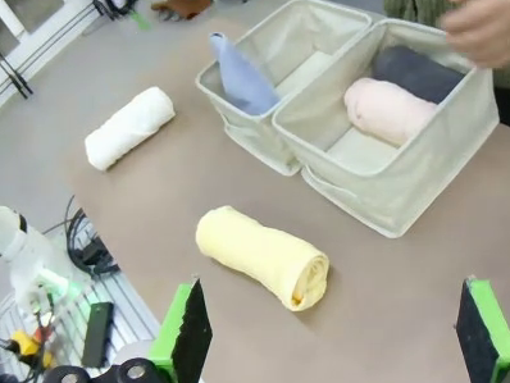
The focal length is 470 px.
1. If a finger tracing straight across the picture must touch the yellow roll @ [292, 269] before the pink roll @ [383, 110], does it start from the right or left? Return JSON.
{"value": "left"}
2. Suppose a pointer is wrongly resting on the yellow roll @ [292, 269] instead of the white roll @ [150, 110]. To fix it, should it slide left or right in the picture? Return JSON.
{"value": "left"}
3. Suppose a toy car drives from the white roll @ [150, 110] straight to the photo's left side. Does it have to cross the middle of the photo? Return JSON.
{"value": "no"}
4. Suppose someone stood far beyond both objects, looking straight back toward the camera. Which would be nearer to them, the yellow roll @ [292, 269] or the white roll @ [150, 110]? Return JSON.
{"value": "the white roll"}
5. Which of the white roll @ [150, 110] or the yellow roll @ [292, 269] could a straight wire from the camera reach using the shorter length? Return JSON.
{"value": "the yellow roll"}
